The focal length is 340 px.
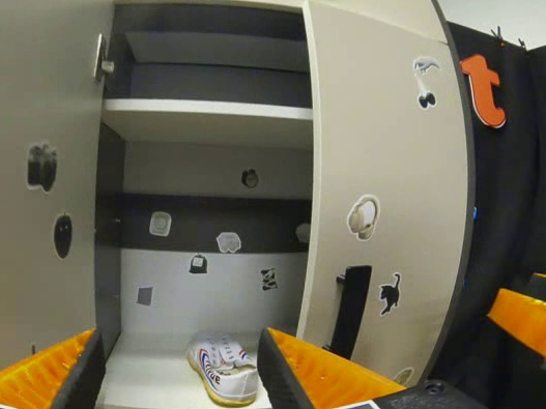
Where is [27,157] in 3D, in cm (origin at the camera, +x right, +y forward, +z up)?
(-14.8, 15.9, 3.2)

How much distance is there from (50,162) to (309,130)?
35.8 centimetres

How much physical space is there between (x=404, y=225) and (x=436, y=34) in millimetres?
353

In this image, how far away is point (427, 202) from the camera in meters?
0.386

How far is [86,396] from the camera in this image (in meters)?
0.092

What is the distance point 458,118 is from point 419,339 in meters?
0.341

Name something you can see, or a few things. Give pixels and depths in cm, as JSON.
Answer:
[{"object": "white shoe", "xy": [227, 367], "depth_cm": 45.7}, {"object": "higher shelf", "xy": [206, 110], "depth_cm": 36.8}]

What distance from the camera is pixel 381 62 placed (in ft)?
1.188

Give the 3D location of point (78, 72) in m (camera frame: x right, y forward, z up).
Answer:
(-0.164, 0.232, 0.134)

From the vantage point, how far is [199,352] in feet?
1.568

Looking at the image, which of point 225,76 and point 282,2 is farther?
point 225,76

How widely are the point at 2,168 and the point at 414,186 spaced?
1.318 feet

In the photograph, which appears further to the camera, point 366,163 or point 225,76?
point 225,76

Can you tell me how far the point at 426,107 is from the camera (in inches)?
14.96

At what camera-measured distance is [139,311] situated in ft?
1.936

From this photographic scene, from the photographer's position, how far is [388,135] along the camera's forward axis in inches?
14.39

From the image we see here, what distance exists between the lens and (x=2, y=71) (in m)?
0.116

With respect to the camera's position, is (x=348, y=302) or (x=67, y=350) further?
(x=348, y=302)
